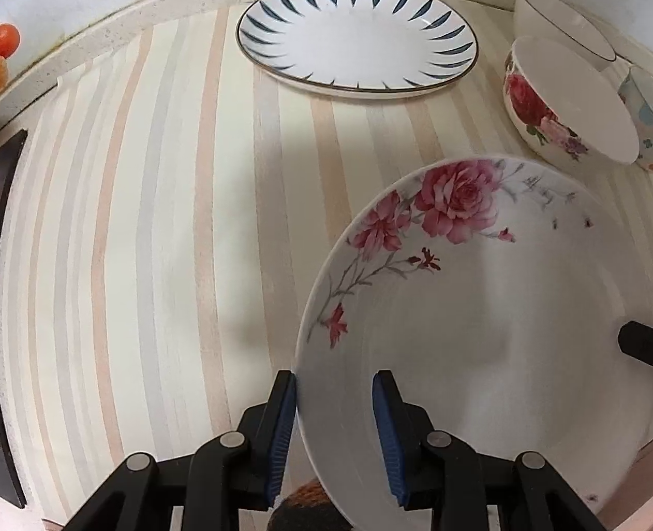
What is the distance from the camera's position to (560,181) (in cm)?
12.4

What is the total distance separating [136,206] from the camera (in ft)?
0.584

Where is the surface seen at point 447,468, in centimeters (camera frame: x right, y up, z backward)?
(2.9, -4.7, -5.9)

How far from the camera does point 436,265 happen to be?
0.491ft

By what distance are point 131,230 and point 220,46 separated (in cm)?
17.0

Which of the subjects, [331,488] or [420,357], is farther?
[420,357]

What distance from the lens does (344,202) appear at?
0.175 meters

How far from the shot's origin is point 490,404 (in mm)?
145

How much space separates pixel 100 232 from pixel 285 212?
0.430ft

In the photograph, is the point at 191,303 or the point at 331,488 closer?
the point at 331,488

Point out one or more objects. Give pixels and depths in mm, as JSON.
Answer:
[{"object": "white rose-printed plates", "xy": [475, 306], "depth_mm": 153}]

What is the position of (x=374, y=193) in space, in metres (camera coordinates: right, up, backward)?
(0.027, 0.041, -0.176)

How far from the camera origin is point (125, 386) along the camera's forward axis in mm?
152

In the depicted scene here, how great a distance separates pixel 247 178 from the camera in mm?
180

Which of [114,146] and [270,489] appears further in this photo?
[114,146]

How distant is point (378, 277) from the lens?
13.8 centimetres

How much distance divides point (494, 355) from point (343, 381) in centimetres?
8.8
